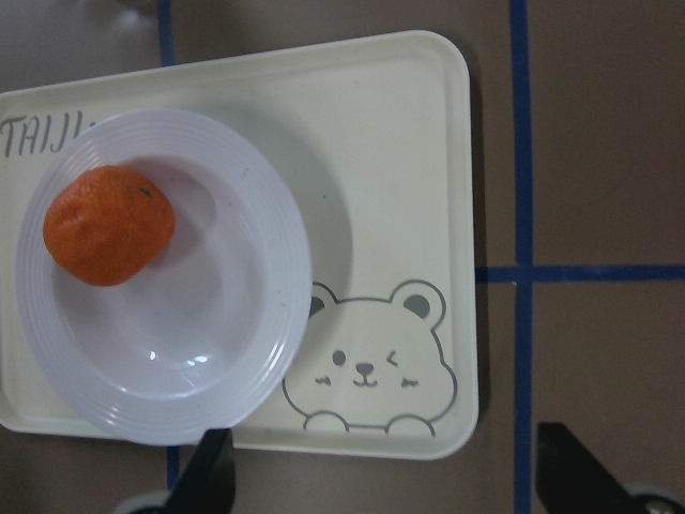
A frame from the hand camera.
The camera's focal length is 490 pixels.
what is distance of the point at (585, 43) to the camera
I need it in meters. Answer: 0.289 m.
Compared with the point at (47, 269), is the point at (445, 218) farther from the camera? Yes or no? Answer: No.
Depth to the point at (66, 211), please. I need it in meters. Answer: 0.301 m.
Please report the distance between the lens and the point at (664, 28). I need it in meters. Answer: 0.278 m.
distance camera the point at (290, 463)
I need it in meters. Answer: 0.341 m.
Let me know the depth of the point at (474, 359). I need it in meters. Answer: 0.305 m.
